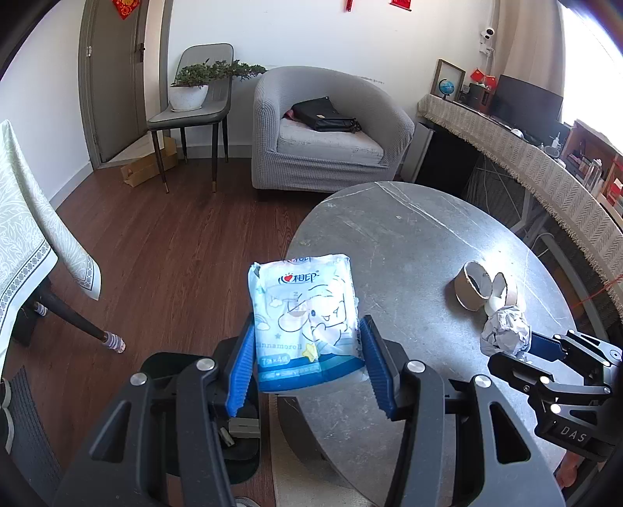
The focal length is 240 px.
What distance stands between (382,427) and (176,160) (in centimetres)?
173.7

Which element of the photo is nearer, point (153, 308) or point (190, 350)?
point (190, 350)

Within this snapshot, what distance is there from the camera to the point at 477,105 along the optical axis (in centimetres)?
108.7

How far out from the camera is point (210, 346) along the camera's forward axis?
639mm

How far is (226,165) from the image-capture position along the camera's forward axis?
1415 millimetres

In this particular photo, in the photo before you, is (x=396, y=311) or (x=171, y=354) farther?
(x=171, y=354)

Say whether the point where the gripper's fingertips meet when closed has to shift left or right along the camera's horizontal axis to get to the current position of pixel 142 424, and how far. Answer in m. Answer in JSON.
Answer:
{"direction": "left", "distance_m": 0.048}

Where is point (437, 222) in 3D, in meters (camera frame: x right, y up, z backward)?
(0.184, 0.052, -0.305)

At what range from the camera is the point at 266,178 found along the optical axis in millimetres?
1009

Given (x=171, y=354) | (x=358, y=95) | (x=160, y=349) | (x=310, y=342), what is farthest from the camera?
(x=358, y=95)

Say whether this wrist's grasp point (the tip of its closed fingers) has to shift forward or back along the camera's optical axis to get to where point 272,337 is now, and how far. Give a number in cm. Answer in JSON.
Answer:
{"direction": "back", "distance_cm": 2.7}

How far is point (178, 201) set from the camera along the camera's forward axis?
1.102 meters

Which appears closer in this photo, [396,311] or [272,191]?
[396,311]

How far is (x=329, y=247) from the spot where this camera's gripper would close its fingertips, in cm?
11.5

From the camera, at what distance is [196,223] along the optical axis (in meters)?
1.003

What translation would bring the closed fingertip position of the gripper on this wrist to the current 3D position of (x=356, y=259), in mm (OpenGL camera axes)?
(46, 33, -97)

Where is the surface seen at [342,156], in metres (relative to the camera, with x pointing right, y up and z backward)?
(0.144, 0.439, -0.958)

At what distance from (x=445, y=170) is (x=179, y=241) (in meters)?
1.647

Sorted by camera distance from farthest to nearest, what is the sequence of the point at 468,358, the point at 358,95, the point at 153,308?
the point at 358,95, the point at 153,308, the point at 468,358

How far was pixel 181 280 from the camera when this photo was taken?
784 mm

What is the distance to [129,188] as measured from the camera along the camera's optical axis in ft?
3.782

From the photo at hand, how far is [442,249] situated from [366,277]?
12.4cm

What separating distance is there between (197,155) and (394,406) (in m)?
1.787

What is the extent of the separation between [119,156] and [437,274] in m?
2.416

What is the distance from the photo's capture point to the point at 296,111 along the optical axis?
1.110 meters

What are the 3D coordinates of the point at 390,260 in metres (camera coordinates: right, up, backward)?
(0.082, -0.002, -0.234)

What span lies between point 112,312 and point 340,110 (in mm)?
1457
